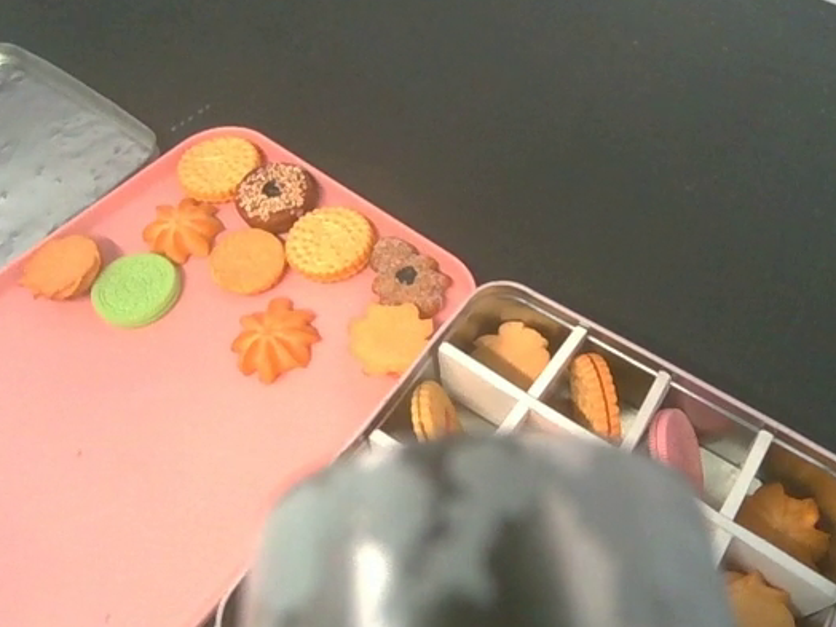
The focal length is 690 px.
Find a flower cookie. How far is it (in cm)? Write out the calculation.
Position in the image: (410, 281)
Edges: (371, 264), (445, 288)
Apparent span = sqrt((445 - 371)**2 + (288 - 264)**2) = 78 px
Real span ~ 4.2 cm
Distance = focal length * real span / apparent span = 690 * 4.2 / 78 = 37.2 cm
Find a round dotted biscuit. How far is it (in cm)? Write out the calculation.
Position in the image: (331, 238)
Edges: (287, 244), (374, 244)
Apparent span = 374 - 287 = 87 px
Real span ~ 4.7 cm
Distance = focal length * real span / apparent span = 690 * 4.7 / 87 = 37.3 cm
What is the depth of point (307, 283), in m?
0.372
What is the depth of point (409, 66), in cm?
48.2
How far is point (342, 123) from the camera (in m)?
0.449
